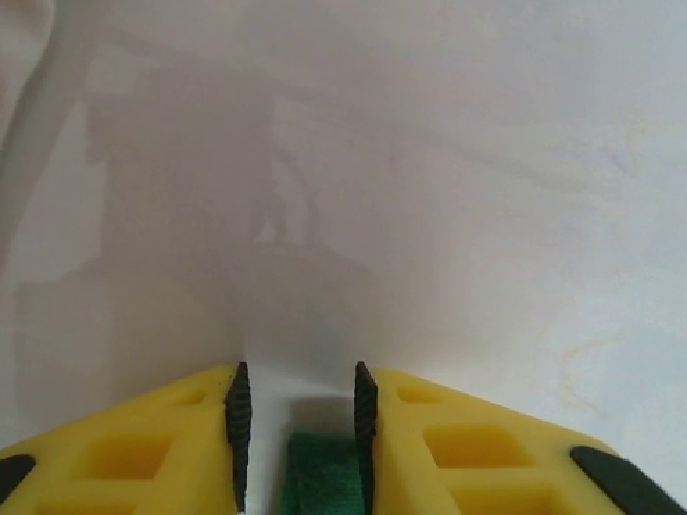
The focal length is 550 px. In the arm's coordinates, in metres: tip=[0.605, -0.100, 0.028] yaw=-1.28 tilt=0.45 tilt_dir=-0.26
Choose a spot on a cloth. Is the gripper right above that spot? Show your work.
Cloth: pixel (322, 494)
Spot straight below the gripper: (302, 394)
Gap right in the image ≈ 0.003 m
Gap up in the image ≈ -0.019 m
Image right, in the arm's axes = (cos(yaw), sin(yaw)) = (cos(-1.28), sin(-1.28)) = (0.287, -0.958)
Image up, in the arm's axes = (-sin(yaw), cos(yaw)) = (0.958, 0.287)
Move = gap right * image right + gap up * image up = 0.003 * (0.287, -0.958) + (-0.019) * (0.958, 0.287) = (-0.017, -0.008) m
Target = tip + move = (0.605, -0.100) + (-0.017, -0.008) = (0.588, -0.108) m
Distance to move = sqrt((-0.017)^2 + (-0.008)^2) = 0.019 m
Lined up (within 0.02 m)? 0.019 < 0.02, so yes
